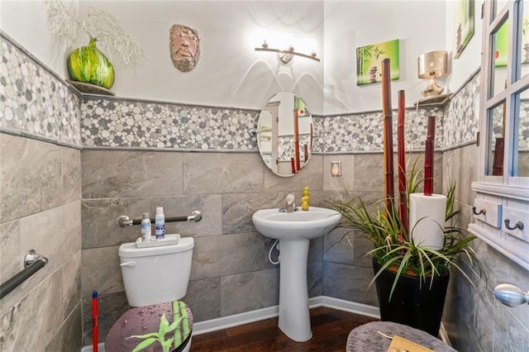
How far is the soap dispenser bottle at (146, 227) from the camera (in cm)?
138.6
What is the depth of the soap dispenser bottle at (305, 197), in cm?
180.3
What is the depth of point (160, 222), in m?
1.421
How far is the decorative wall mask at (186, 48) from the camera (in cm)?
159.1
